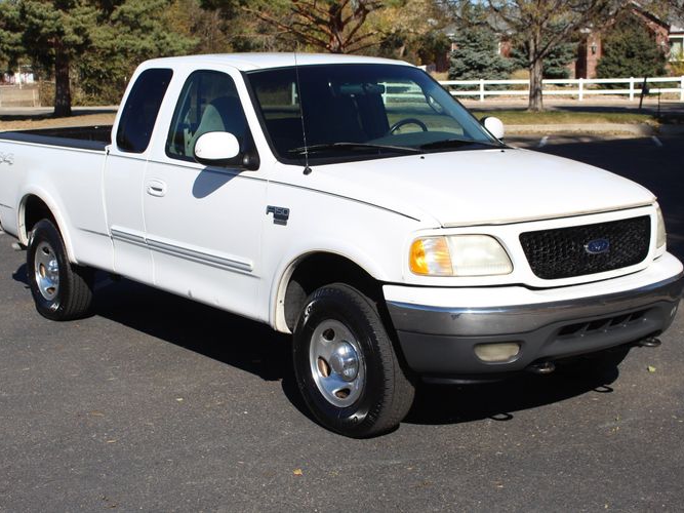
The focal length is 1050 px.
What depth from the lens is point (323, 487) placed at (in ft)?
15.6

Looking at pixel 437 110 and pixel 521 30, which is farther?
pixel 521 30

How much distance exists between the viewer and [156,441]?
5402 millimetres

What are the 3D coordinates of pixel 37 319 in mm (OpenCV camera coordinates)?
(-2391, 495, 8199)

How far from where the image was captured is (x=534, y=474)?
487cm

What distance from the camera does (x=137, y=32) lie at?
36.5m

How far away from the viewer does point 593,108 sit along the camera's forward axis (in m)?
39.1

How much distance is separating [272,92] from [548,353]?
239 cm

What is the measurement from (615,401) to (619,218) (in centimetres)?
120

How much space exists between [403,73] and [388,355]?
8.27 feet

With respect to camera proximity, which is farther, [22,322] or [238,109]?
[22,322]

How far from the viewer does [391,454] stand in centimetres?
519

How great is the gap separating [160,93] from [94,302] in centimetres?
252

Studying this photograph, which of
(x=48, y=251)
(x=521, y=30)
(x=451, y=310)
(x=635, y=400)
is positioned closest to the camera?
(x=451, y=310)

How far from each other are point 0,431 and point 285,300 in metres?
1.68

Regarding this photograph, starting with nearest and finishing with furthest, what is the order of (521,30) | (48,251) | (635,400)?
(635,400) → (48,251) → (521,30)

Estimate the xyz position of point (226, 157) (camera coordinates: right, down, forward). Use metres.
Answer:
(-0.64, -0.54, 5.75)

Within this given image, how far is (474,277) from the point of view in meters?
4.91

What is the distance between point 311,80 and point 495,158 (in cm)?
125

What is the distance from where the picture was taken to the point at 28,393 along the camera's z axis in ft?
20.6

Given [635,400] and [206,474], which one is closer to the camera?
[206,474]

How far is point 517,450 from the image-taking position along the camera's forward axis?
5.19 meters

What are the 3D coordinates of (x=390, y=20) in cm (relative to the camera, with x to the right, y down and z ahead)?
(175, -860, 3811)
